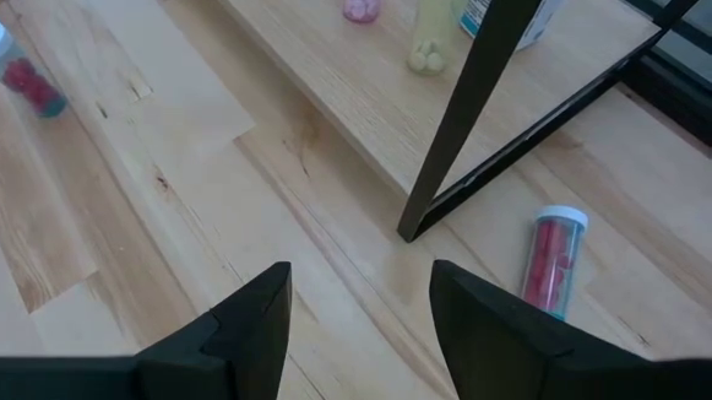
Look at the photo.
> how far sideways is the pink vial from the tool tip
Report lengths in inches. Round it.
The left/right gap between the gripper fingers and the pink vial measures 4 inches right.
> how far ahead of the gripper tips is the pink vial along its axis
Report lengths in inches. Round it.
Looking down the gripper's axis, the fingertips are behind the pink vial by 4 inches.
